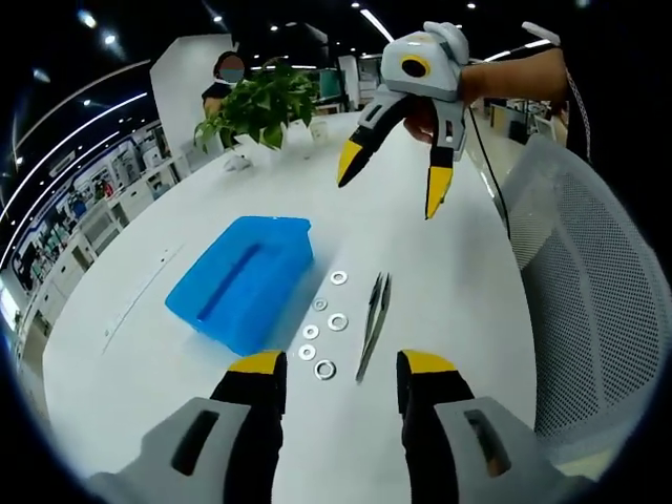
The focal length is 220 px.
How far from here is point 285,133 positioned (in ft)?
1.800

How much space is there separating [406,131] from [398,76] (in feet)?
2.374

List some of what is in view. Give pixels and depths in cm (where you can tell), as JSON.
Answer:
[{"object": "mesh chair", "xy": [599, 294]}, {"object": "tweezers", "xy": [373, 312], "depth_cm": 21.4}]

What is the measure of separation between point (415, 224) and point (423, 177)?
0.575 feet

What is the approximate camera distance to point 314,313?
0.223m

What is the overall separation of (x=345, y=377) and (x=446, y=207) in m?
0.300

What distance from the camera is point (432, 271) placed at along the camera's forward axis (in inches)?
9.48

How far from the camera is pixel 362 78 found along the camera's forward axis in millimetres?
5062

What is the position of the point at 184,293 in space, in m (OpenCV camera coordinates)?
(-0.182, 0.048, 0.209)

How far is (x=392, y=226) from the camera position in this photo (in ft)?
1.034

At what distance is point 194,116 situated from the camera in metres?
2.061

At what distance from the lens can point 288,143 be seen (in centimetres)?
85.6

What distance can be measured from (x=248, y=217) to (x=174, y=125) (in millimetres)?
3223

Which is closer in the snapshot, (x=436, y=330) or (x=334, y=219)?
(x=436, y=330)

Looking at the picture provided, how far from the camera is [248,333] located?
172 mm

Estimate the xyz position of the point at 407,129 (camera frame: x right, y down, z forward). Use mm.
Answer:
(82, -149, 231)

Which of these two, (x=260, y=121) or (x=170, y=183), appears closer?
(x=260, y=121)

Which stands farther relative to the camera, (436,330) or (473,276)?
(473,276)
